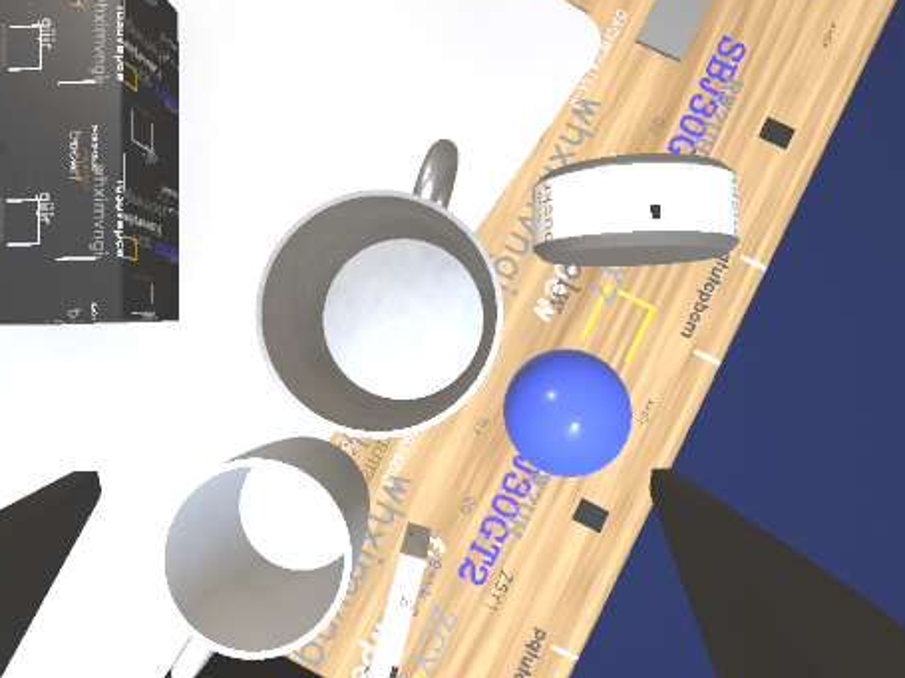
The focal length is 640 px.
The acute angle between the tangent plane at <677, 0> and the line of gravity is 90 deg.
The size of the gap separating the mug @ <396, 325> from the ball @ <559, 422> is 16mm.
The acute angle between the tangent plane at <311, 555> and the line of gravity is 89 deg.
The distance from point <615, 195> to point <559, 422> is 93mm.
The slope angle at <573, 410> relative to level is 9 deg.
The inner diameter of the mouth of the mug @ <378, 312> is 83mm.
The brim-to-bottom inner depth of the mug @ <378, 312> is 95mm.
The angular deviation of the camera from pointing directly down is 1 deg.
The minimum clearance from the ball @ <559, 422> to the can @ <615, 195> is 40mm.
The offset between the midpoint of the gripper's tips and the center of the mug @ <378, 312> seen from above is 36mm.
